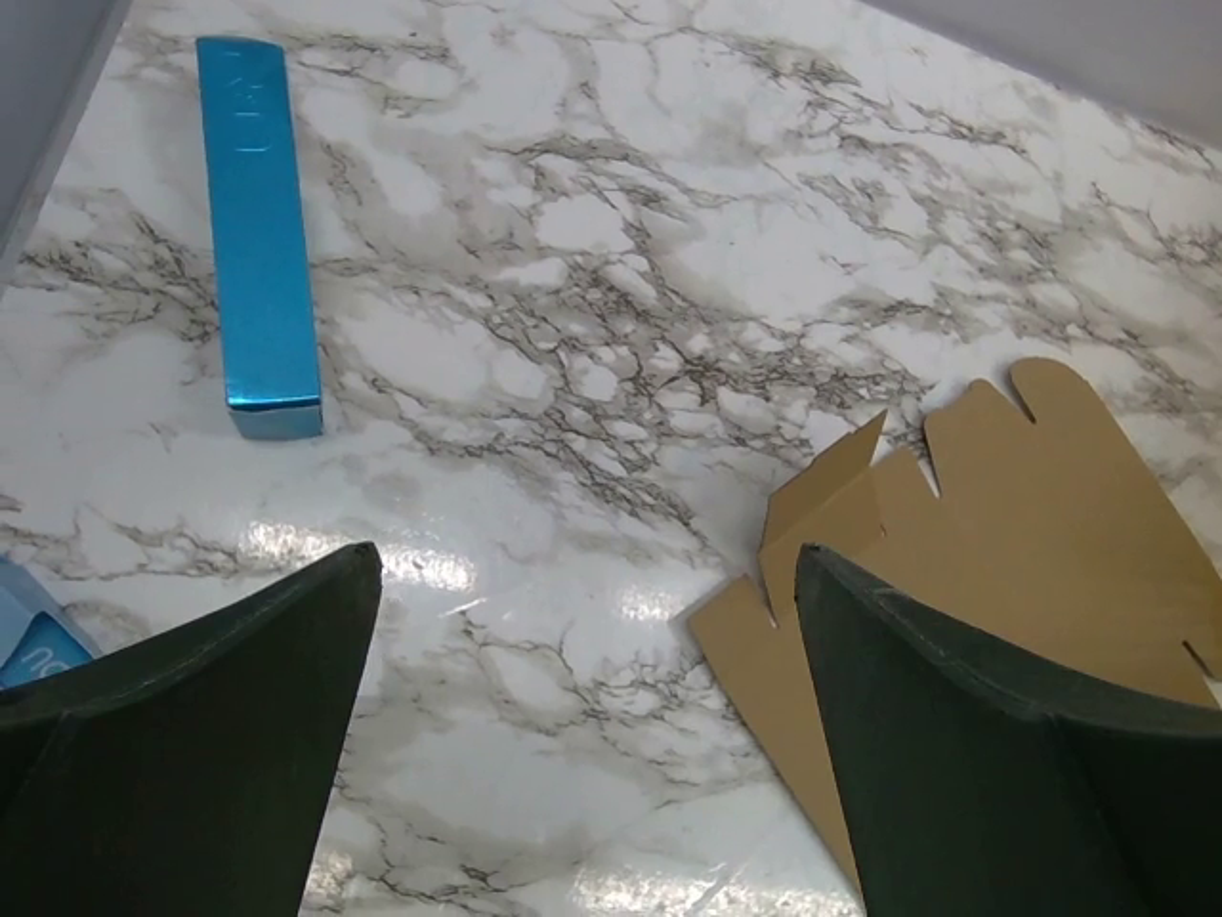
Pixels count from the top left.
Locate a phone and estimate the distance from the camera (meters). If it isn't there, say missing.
missing
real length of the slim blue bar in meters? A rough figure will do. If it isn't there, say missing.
0.20
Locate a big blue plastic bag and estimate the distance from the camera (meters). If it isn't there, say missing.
missing
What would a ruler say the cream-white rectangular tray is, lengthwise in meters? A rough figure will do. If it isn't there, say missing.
missing
